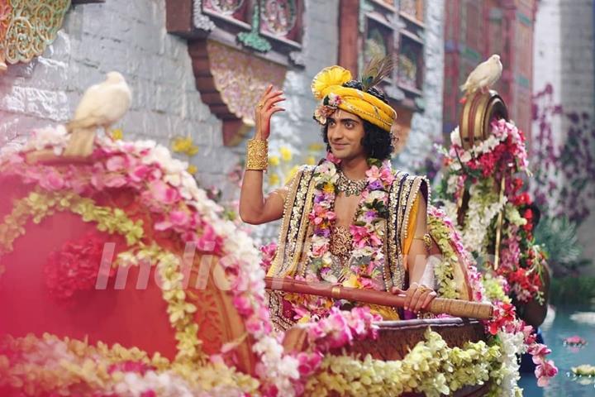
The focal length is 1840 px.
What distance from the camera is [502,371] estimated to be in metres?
7.41

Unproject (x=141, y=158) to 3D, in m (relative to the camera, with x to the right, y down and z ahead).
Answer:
(-0.39, -0.10, 4.62)

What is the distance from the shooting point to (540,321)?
10.5m

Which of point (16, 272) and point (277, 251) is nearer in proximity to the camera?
point (16, 272)

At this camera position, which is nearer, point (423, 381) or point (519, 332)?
point (423, 381)

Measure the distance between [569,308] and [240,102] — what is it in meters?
8.86

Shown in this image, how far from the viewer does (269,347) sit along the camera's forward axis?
4.70m

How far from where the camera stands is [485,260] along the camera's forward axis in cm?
1019

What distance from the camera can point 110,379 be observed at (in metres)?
4.64

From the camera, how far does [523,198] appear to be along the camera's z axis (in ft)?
33.9

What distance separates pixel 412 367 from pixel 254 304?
4.29 feet

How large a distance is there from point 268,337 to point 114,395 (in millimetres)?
427

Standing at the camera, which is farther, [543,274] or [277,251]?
[543,274]

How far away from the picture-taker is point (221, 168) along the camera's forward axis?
444 inches

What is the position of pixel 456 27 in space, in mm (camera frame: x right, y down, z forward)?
(1727, -1852, 19942)

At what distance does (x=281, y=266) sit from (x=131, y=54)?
271 centimetres

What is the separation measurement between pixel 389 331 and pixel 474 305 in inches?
29.9

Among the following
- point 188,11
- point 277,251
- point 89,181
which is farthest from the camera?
point 188,11

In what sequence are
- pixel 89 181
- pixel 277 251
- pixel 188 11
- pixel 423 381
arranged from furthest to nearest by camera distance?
pixel 188 11 → pixel 277 251 → pixel 423 381 → pixel 89 181

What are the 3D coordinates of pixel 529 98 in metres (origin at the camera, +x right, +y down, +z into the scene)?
(3.15, -1.35, 24.99)

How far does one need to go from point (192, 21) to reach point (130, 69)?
22.0 inches

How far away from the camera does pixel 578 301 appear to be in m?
20.1

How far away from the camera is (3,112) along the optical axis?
7962mm
